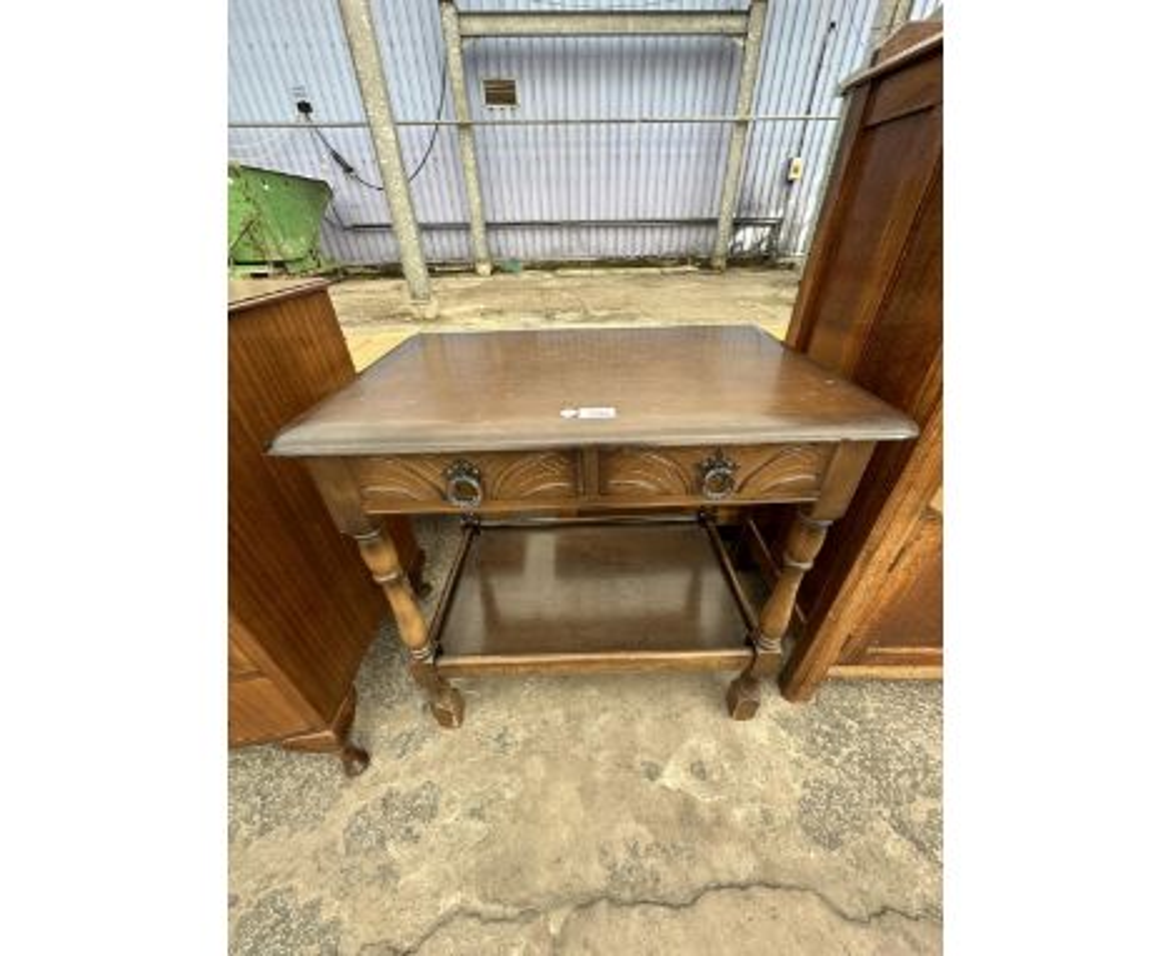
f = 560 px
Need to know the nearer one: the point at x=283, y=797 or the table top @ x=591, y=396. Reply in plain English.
the table top @ x=591, y=396
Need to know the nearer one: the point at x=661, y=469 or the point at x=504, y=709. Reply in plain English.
the point at x=661, y=469
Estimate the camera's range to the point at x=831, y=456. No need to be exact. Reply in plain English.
Roughly 708 mm from the viewpoint.
